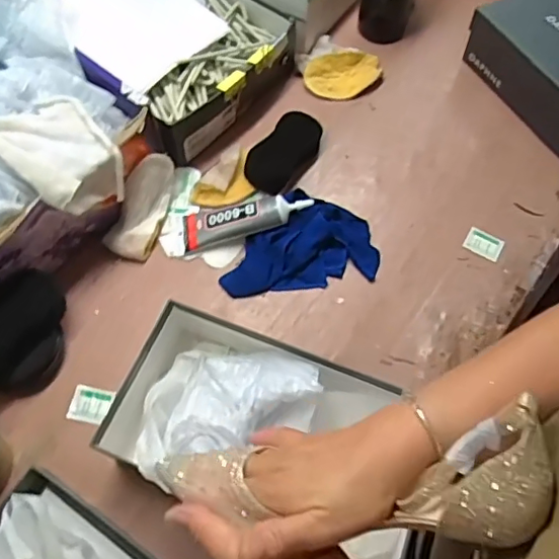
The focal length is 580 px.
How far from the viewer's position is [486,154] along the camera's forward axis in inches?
31.20

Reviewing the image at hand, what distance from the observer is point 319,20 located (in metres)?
0.84

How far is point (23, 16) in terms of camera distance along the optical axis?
0.69 m

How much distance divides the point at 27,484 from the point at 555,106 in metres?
0.76

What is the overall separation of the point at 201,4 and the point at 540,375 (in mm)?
682

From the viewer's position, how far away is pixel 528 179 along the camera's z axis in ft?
2.53

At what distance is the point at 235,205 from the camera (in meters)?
0.74

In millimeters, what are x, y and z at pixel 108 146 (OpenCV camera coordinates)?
(-188, -148, 632)

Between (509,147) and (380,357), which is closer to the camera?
(380,357)

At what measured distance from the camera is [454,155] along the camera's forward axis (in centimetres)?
79.3

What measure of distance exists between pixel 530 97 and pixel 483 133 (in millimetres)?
77

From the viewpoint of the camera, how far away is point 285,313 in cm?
70.6

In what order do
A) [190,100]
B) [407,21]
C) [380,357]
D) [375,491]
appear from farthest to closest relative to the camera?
[407,21], [190,100], [380,357], [375,491]

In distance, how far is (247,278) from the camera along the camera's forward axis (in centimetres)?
71.8

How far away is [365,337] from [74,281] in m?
0.36

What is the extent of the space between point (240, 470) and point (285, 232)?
35.4 centimetres

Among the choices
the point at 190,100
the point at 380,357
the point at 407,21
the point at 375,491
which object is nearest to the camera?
the point at 375,491

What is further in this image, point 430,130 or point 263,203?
point 430,130

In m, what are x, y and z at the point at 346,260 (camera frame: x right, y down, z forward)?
(0.084, -0.025, 0.719)

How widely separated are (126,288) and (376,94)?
448mm

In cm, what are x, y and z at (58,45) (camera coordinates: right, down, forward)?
(-27.1, -28.8, 68.7)

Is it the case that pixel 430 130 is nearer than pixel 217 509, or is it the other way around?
pixel 217 509

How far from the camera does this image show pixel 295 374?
0.57 m
